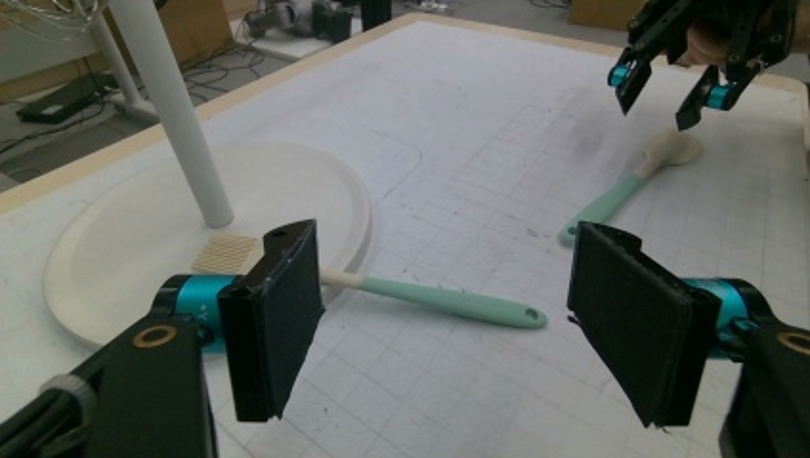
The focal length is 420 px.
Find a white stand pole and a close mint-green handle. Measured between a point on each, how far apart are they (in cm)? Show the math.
White stand pole: at (138, 23), depth ~ 19.4 cm
Close mint-green handle: at (474, 306), depth ~ 23.4 cm
Offset in the image plane ~ 21.7 cm
Depth offset = 23.4 - 19.4 = 4.0 cm
Straight-line distance = sqrt(offset in the image plane**2 + depth offset**2) = sqrt(21.7**2 + 4.0**2) = 22.1 cm
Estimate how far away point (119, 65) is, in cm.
162.7
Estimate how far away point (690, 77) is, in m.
0.489
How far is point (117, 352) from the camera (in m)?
0.060
